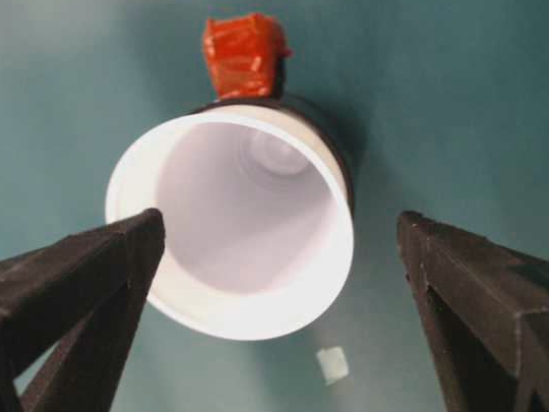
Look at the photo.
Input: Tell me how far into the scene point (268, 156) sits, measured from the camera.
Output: 11.0 inches
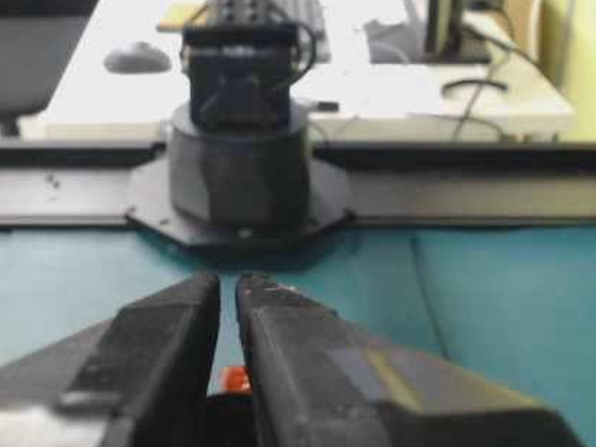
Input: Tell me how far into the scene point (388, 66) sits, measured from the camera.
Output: 50.9 inches
